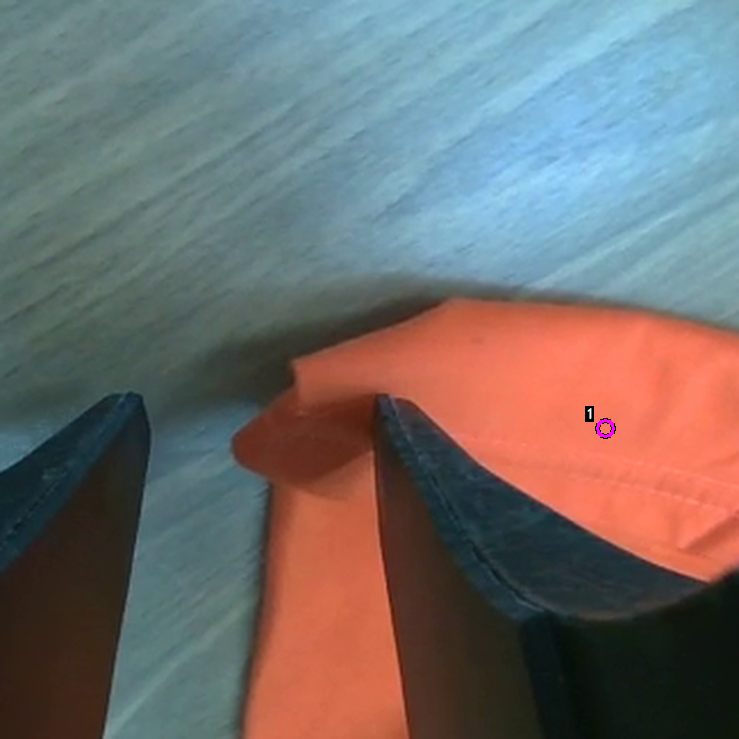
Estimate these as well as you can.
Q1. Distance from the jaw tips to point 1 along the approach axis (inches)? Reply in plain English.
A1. Projected onto the approach axis, the distance from the fingertips to point 1 comes to 0.7 inches.

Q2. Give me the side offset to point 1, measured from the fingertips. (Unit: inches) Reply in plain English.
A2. The left/right displacement of point 1 relative to the tool tip is 2.8 inches right.

